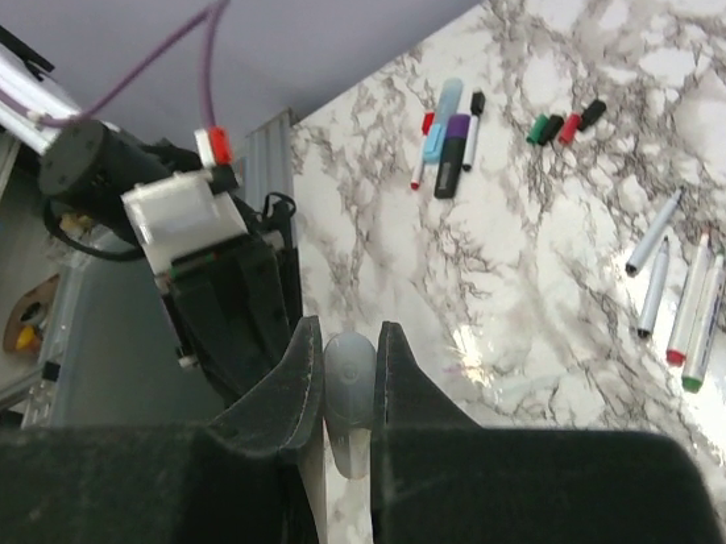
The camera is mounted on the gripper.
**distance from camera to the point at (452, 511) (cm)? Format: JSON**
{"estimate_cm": 3.2}

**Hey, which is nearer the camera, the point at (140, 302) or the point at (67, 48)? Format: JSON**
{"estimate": "point at (67, 48)"}

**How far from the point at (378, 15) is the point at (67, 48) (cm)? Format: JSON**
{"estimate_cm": 42.7}

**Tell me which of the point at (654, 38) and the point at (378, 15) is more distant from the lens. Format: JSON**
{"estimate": "point at (378, 15)"}

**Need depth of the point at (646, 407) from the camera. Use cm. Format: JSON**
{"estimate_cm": 37.0}

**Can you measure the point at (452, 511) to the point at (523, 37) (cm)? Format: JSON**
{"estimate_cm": 67.3}

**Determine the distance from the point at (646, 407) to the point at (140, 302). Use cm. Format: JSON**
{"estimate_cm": 72.2}

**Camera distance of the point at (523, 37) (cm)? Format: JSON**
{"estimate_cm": 60.7}

